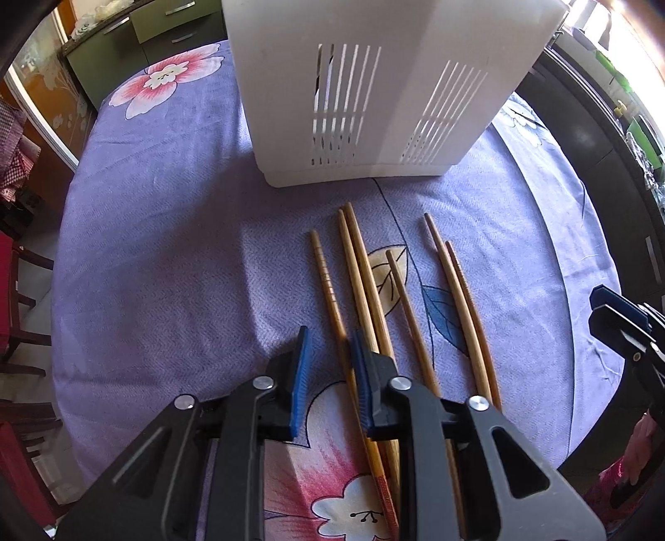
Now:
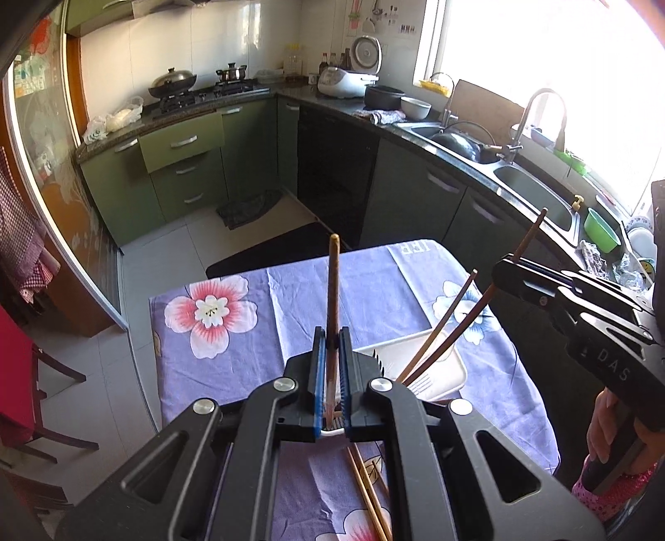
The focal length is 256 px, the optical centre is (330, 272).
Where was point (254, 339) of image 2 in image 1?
[208, 82]
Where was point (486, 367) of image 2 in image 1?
[552, 176]
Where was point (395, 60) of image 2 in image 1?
out of view
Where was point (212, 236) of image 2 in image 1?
hidden
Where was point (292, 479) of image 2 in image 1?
[204, 281]
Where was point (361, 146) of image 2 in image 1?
out of view
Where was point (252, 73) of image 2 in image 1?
out of view
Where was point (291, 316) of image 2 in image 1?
hidden
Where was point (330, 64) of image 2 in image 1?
out of view
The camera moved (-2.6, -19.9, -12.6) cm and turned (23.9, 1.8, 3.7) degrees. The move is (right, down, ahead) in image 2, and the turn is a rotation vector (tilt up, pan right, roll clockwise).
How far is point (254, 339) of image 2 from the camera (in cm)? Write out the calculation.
Same point in image 1: (208, 82)
Lens distortion: too large to triangulate
Estimated depth ≈ 36.9 cm
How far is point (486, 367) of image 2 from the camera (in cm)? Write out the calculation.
Same point in image 1: (552, 176)
Lens distortion: too large to triangulate
Estimated depth ≈ 35.8 cm
